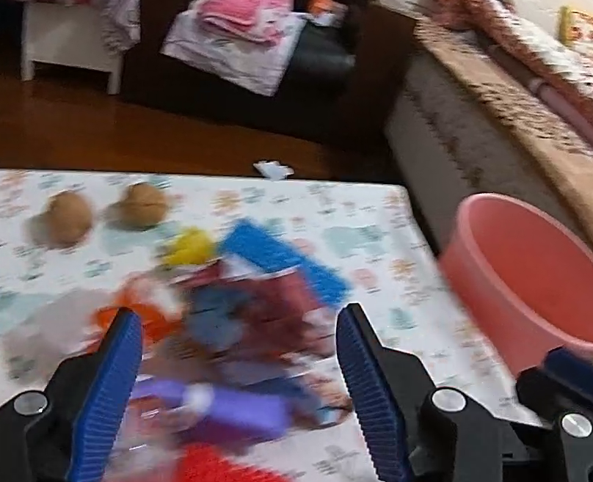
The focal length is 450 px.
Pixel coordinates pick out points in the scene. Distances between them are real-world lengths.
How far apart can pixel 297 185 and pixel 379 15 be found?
111.3 cm

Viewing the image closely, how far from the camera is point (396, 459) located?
7.3 cm

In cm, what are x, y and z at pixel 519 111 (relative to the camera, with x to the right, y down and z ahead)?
(54.5, -29.6, 96.3)

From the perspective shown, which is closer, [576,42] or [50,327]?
[50,327]

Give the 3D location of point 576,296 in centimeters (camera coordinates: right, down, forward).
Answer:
(33.9, 7.3, 46.8)

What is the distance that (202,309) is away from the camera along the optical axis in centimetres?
22.6

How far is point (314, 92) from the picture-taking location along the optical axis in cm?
143.0

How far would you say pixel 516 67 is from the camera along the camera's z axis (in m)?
1.251

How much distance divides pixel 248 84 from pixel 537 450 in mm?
1392

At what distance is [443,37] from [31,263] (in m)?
1.537

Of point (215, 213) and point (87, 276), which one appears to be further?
point (215, 213)

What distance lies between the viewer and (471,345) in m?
0.338

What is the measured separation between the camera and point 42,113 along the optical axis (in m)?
1.275

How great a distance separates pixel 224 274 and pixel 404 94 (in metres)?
1.390

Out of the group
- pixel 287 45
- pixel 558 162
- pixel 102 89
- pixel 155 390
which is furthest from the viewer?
pixel 102 89

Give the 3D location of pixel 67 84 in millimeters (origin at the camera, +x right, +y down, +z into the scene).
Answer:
(-838, -570, 1441)

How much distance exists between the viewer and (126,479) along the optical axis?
172 millimetres

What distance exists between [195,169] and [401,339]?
105.0 cm

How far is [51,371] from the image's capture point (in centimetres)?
22.4

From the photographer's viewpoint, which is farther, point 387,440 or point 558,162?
point 558,162

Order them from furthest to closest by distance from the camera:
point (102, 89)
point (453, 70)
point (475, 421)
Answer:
point (102, 89)
point (453, 70)
point (475, 421)

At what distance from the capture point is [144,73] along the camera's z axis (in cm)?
136.5

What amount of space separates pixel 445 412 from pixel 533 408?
13.2cm
